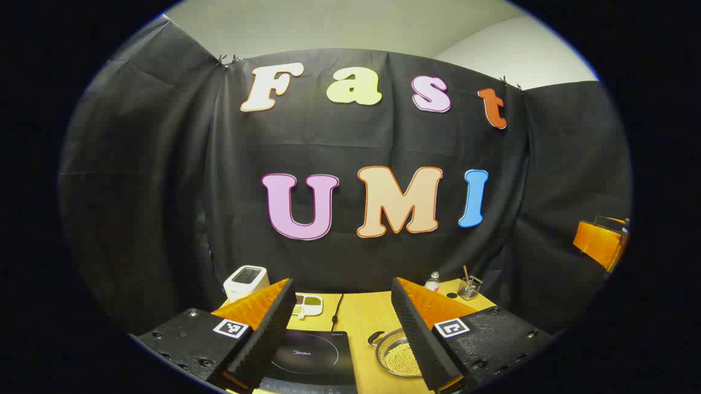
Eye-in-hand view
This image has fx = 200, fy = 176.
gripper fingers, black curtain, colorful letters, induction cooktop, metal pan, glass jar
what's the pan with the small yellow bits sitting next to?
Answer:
it's on the table to the right of the black cooktop.
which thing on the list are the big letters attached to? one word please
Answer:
curtain
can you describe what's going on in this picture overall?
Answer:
a two-fingered gripper with orange and black parts is pointed at a light wood table holding a black cooktop, a pan of small yellow bits and a few other small items. behind it hangs a black curtain with big colorful letters spelling "fast umi". the view is round and dark at the edges, like a fisheye lens.
closer one? the spot at <276, 245> / the yellow wooden counter at <363, 324>
Answer:
Looking at the spot at <276, 245> and the yellow wooden counter at <363, 324>, what sits nearer the lens is the yellow wooden counter at <363, 324>.
